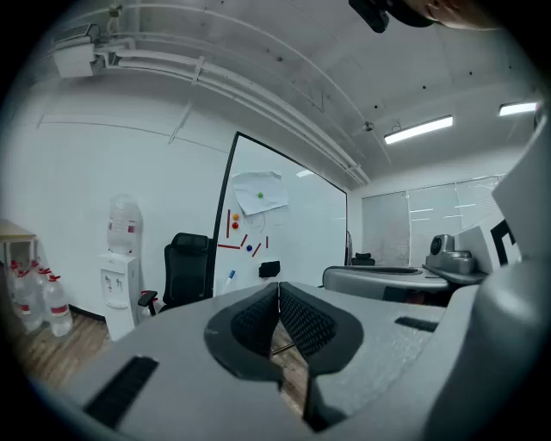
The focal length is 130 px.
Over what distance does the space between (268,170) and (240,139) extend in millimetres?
230

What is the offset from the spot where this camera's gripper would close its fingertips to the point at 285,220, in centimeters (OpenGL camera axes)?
(4.4, 5.0, -65.7)

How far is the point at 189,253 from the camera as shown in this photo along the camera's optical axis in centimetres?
105.3

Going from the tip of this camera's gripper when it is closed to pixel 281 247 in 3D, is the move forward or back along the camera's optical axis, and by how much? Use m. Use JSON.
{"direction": "forward", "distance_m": 0.625}

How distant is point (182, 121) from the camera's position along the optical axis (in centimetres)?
116.7

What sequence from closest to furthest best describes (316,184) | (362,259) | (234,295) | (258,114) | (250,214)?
(234,295) < (250,214) < (316,184) < (258,114) < (362,259)

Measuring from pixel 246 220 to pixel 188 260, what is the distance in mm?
864

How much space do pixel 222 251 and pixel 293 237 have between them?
425mm

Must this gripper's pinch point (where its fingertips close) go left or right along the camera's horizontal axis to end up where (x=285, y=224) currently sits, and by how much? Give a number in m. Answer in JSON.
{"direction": "right", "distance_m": 0.043}

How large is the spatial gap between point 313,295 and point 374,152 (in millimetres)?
3634

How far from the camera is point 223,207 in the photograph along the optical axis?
1.849 feet

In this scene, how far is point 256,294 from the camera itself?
0.090 m

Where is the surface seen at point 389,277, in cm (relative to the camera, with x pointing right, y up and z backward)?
(8.3, -4.3, -7.3)

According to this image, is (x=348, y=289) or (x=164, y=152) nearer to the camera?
(x=348, y=289)

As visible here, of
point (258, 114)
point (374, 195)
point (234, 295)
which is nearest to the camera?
point (234, 295)

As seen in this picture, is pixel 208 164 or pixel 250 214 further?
pixel 208 164

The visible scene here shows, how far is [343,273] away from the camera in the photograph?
0.104m

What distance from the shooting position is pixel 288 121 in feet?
5.050

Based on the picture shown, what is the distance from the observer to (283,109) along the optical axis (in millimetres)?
1390

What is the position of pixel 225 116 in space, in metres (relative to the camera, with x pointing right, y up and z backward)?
(-0.731, 1.461, -1.488)

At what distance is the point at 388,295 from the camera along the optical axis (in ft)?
0.215

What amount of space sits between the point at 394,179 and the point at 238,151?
3380 mm

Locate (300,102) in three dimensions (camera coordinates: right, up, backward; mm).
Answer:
(390, 1955, -1726)

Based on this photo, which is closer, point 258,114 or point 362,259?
point 258,114

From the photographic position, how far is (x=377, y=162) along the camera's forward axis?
8.470ft

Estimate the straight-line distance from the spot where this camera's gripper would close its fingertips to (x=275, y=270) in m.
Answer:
0.574

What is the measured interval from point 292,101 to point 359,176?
2106mm
